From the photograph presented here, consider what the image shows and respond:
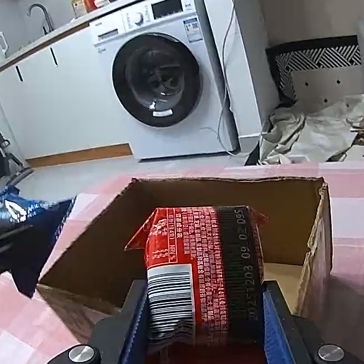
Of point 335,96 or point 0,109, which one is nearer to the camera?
point 335,96

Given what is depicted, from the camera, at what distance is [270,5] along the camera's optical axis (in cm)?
209.4

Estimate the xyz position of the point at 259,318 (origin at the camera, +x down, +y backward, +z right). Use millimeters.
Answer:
(45, -102, 25)

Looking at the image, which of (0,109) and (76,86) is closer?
(76,86)

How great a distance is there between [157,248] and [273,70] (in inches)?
95.44

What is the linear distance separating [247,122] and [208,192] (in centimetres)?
195.2

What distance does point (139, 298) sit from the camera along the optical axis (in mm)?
102

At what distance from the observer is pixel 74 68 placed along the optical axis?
87.10 inches

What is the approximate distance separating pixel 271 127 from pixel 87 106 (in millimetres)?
1313

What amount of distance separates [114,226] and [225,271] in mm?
253

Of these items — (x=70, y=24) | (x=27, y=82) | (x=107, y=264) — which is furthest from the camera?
(x=27, y=82)

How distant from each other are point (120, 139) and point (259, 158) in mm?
1003

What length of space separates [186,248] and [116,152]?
2.47 meters

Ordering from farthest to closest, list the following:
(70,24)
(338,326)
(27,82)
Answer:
(27,82) > (70,24) > (338,326)

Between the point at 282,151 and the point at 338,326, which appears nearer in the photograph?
the point at 338,326

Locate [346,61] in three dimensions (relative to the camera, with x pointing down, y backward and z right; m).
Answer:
(-0.856, -2.020, 1.111)

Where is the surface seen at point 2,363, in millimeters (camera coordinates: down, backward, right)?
(215, -326, -225)

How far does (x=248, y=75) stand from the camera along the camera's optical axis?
2.02 m

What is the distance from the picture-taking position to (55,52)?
7.203 feet

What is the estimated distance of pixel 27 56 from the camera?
7.566 ft

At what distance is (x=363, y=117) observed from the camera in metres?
1.95

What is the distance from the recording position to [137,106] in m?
2.16

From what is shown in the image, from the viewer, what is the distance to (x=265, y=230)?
327mm
